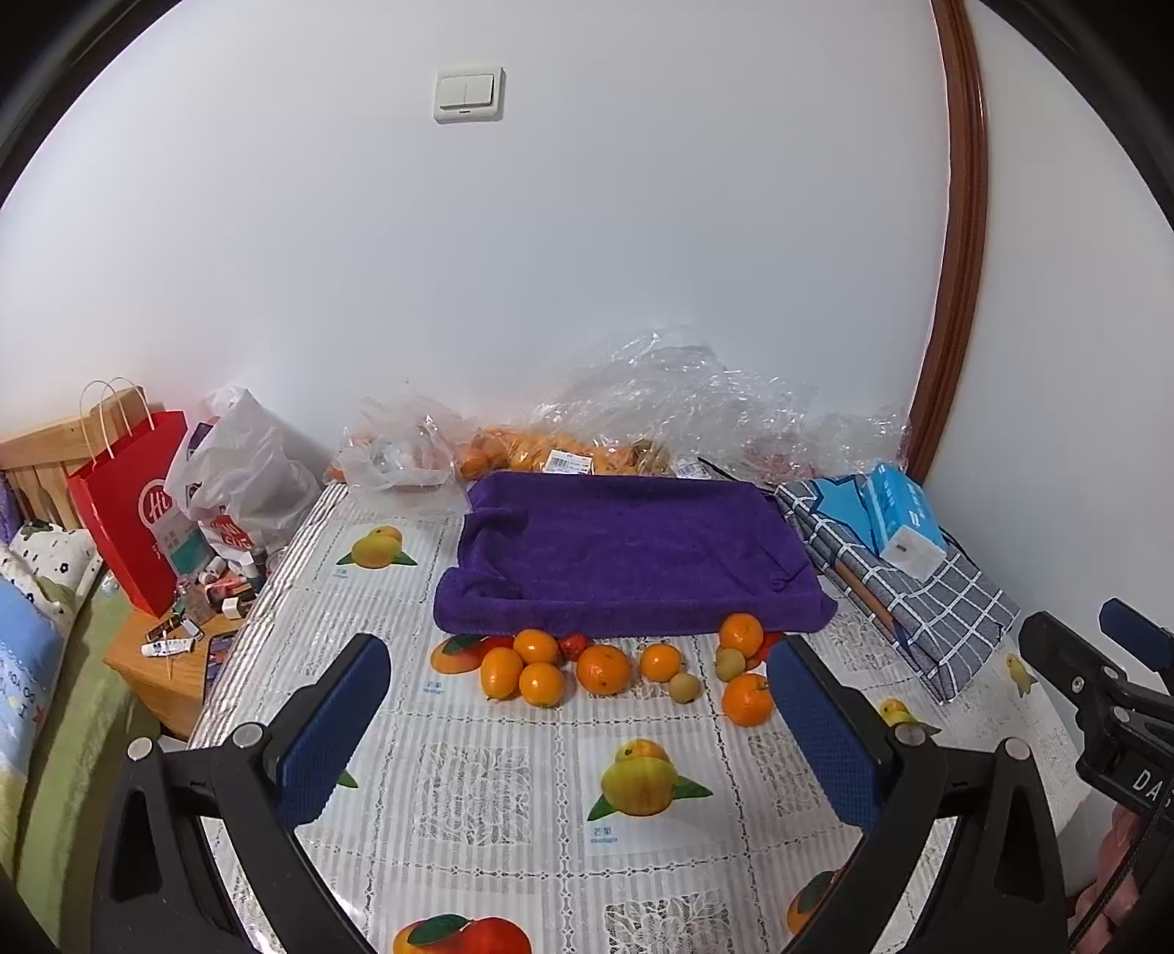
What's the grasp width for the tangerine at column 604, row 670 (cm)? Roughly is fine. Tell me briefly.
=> Just about 4 cm.
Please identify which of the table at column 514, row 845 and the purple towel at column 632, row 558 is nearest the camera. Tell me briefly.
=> Should be the table.
